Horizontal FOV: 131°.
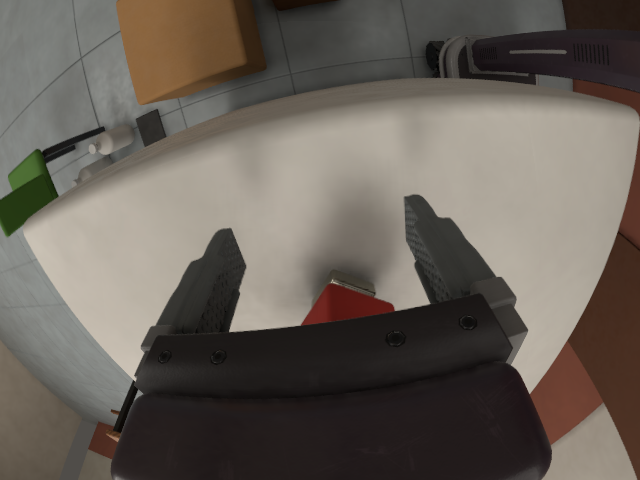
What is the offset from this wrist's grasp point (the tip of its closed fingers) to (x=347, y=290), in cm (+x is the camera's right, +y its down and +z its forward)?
(1.9, 3.8, 3.1)

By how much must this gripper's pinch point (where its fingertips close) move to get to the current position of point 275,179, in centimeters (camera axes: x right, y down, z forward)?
(-2.9, -3.6, 2.5)

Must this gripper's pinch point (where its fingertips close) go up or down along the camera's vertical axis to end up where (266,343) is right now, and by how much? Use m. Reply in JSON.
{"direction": "down", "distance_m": 0.029}

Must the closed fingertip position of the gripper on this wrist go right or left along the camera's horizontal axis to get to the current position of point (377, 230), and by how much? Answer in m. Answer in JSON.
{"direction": "right", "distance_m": 0.042}

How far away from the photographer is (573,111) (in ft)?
0.466

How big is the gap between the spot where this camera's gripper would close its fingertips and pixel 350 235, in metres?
0.052

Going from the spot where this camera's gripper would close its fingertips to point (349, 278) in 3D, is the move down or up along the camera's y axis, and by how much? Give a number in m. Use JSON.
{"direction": "down", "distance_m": 0.033}

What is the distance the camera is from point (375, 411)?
1.74 inches

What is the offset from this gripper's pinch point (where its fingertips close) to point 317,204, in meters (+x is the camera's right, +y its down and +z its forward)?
(-0.002, -0.020, 0.034)

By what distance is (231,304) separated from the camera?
130 millimetres

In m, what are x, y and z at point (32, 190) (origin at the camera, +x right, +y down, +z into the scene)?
(-0.984, -0.169, 0.581)

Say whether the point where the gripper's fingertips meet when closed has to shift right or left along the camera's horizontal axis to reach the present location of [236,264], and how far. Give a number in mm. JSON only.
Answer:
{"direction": "left", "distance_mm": 46}

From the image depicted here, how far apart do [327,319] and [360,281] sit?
0.064 m

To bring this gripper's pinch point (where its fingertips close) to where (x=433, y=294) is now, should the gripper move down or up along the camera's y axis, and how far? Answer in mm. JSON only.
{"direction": "down", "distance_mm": 27}

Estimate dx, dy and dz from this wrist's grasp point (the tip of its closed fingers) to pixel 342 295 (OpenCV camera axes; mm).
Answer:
(15, 40, 24)

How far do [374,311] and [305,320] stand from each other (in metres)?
0.052

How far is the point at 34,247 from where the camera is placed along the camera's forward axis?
205 mm

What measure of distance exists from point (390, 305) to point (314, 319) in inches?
2.20

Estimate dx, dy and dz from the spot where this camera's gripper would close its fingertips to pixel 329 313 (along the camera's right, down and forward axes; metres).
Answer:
(0.006, 0.047, 0.008)

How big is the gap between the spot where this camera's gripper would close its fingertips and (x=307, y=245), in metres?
0.053
